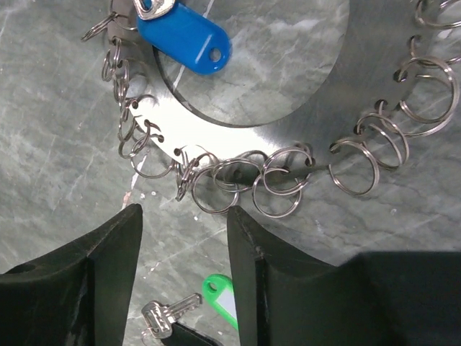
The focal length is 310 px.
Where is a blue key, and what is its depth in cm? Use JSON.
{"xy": [189, 39], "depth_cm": 13.9}
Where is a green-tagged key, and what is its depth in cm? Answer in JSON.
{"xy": [217, 290], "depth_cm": 17.8}
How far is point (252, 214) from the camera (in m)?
0.157
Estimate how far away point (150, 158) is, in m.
0.176
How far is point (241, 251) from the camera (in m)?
0.101
